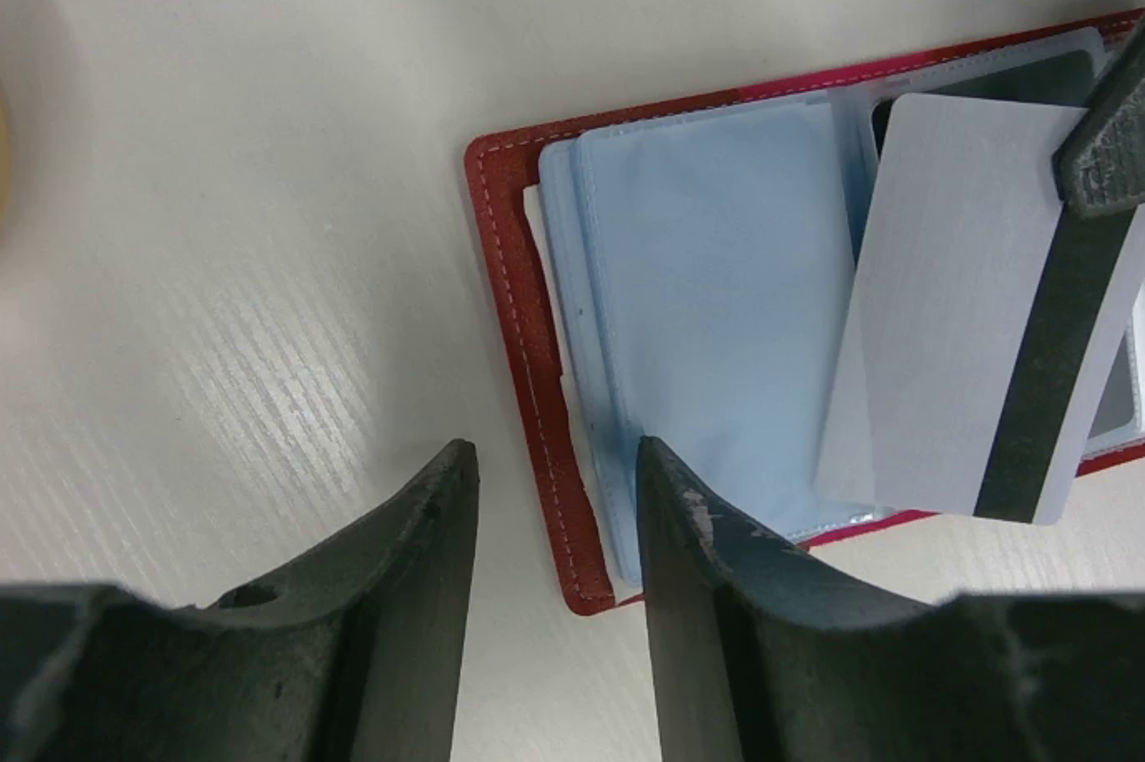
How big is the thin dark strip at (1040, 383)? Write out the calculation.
True span: about 6.5 cm
Edges: (996, 518), (1096, 217)
Apparent span = sqrt((1096 - 996)^2 + (518 - 217)^2) = 317 px
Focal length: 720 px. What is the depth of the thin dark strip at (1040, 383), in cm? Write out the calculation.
Depth = focal length * true span / apparent span = 720 * 6.5 / 317 = 14.8 cm
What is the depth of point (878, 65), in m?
0.152
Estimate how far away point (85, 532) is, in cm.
14.2
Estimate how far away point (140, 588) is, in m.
0.145
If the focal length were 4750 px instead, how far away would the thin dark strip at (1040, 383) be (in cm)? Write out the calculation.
Depth = focal length * true span / apparent span = 4750 * 6.5 / 317 = 97.4 cm
